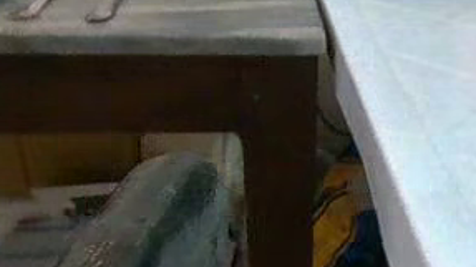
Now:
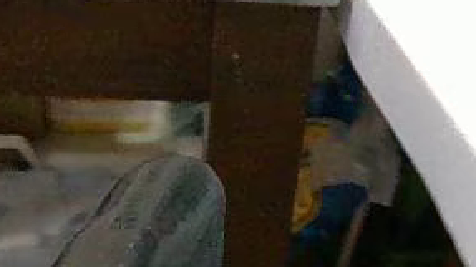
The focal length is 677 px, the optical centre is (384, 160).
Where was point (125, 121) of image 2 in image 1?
hidden
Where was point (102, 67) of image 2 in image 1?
[165, 109]
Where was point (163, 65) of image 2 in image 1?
[207, 105]
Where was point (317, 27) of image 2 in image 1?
[316, 72]
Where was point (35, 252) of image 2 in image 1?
out of view
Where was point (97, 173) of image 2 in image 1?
hidden
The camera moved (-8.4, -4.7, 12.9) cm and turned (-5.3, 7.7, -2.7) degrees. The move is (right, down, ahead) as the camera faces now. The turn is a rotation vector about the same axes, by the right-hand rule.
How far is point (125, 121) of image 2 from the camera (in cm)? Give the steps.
Match in image 1: hidden, so can't triangulate
Estimated depth ~ 96.2 cm
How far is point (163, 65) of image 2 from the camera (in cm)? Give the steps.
Match in image 1: (207, 105)
Lens distortion: small
Corrected for the turn = (207, 105) rotated by (5.3, -7.7, 2.7) degrees = (107, 26)
Parallax in x = 107 - 163 = -56 px
Pixels from centre = 107 - 384 = -277 px
Depth = (focal length * move right - pixels from centre * move ahead) / parallax = (677 * (-8.4) - (-277) * 12.9) / (-56) = (-5686.8 - (-3573.3)) / (-56) = -2113.5 / (-56) = 37.7 cm
